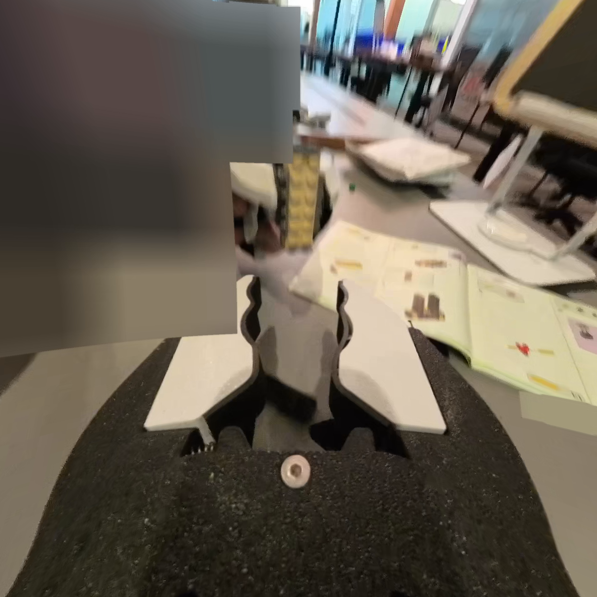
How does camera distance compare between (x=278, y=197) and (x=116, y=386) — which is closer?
(x=278, y=197)

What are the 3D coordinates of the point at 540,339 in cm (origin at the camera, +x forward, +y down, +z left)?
(26.7, 4.4, -25.8)

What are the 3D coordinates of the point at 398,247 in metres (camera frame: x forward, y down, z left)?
(0.349, -0.071, -0.140)

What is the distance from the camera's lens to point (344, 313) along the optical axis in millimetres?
99

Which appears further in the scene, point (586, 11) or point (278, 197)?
point (586, 11)

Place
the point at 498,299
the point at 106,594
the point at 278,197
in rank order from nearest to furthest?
the point at 106,594 < the point at 278,197 < the point at 498,299

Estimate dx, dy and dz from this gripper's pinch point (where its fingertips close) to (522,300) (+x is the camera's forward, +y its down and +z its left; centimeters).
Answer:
(16.6, 1.2, -27.6)

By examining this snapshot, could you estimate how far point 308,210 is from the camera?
0.132 meters

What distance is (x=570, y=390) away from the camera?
0.747 ft

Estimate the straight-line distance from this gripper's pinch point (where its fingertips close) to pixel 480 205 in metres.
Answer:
0.537

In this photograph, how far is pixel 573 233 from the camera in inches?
72.36

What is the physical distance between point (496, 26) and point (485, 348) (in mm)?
6099

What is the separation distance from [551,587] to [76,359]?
256 millimetres

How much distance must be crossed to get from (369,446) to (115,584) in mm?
48

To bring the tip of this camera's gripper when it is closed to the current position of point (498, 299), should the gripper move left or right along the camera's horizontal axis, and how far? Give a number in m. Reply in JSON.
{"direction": "right", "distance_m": 0.243}

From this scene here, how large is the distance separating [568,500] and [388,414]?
0.719ft

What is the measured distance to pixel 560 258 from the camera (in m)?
0.391

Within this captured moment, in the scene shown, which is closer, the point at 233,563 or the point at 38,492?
the point at 233,563

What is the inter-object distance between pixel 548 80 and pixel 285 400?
528 millimetres

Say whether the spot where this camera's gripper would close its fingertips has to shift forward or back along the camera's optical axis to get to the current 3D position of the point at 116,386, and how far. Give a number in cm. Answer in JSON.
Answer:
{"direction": "forward", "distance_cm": 3.7}

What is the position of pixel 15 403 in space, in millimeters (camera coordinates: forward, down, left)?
(164, 69, 186)

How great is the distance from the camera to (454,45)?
420.2cm

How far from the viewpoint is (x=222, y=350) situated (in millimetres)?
82

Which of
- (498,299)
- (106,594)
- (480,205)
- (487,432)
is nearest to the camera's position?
(106,594)

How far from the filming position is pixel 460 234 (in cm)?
40.4

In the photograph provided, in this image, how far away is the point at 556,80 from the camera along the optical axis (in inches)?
13.03

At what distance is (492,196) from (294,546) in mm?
726
